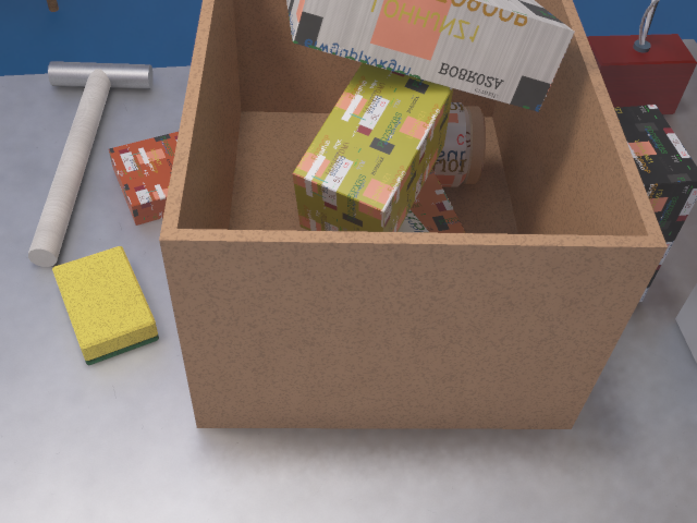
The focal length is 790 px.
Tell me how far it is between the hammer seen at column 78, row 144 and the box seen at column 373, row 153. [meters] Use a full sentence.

A straight line from the hammer seen at column 78, row 144 to the box seen at column 373, row 153 would be 0.386 metres long.

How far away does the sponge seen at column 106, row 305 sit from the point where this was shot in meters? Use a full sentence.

The camera is separated from the sponge seen at column 106, row 305 by 0.661 metres.

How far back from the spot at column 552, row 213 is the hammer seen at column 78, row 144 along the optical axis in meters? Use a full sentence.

How much farther the hammer seen at column 78, row 144 is than the spot at column 552, row 213 from the camera: 0.131 metres.

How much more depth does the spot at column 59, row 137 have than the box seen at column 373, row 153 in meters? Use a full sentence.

How much farther the spot at column 59, row 137 is than the box seen at column 373, row 153 from the camera: 0.293 metres.

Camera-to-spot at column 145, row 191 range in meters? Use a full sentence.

The estimated depth of the spot at column 145, row 191 from the camera is 0.751 metres.

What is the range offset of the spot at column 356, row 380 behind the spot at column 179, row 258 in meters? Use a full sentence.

Relative to the camera, the spot at column 356, row 380 is deeper than the spot at column 179, row 258 by 0.106 metres.

